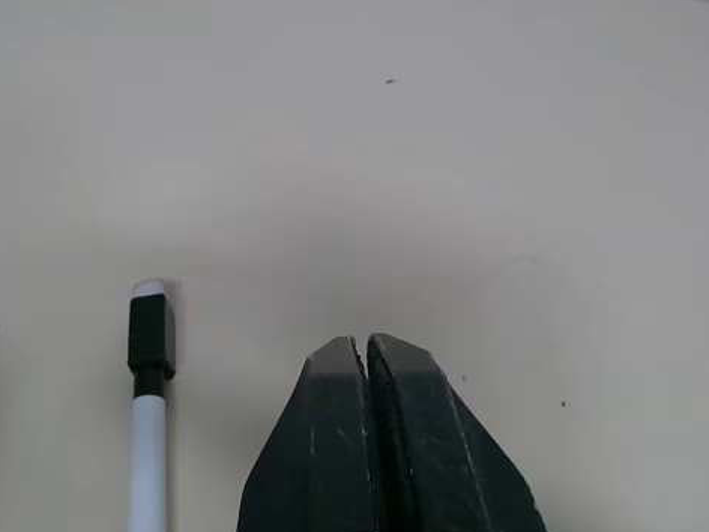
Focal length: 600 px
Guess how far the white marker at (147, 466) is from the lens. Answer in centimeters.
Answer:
15.3
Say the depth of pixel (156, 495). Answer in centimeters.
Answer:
15.0
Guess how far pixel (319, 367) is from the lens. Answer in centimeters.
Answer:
8.3
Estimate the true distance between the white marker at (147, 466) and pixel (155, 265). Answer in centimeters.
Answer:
7.9
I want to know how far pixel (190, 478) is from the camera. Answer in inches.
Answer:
6.2
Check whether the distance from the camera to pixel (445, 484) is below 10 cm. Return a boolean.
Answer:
true
